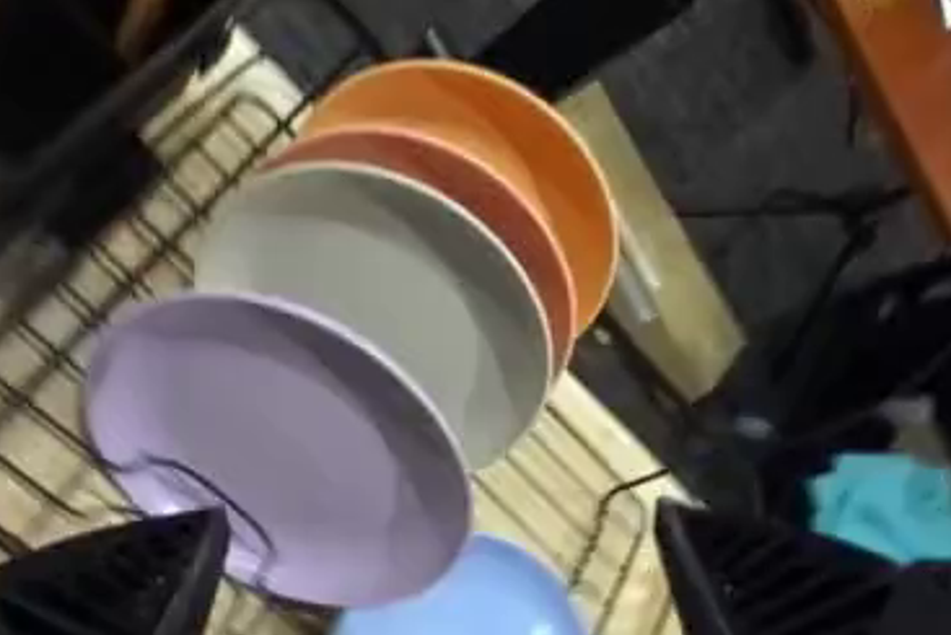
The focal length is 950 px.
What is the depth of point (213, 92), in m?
0.52
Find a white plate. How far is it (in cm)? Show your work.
Position in the image: (338, 237)
Edges: (242, 190), (546, 387)
Size in the image = √((546 − 242)² + (387 − 190)²) = 362 px
Real size ≈ 16.1 cm
Distance = focal length × real size ÷ size in the image = 950 × 16.1 ÷ 362 = 42.3 cm
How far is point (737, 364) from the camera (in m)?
2.33
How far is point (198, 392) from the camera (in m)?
0.38
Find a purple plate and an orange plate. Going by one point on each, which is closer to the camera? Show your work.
Purple plate: at (252, 410), depth ≈ 38.1 cm
Orange plate: at (449, 99), depth ≈ 43.4 cm
Depths: 38.1 < 43.4
Closer to the camera: purple plate
